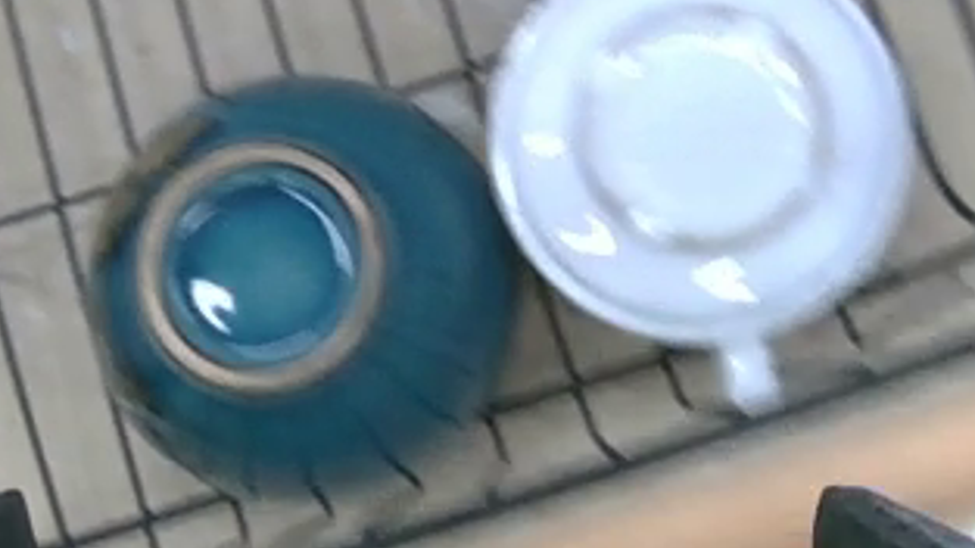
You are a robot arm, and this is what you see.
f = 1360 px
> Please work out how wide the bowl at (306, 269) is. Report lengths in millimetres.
My estimate is 107 mm.
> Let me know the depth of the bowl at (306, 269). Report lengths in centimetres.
Around 33.1 cm.
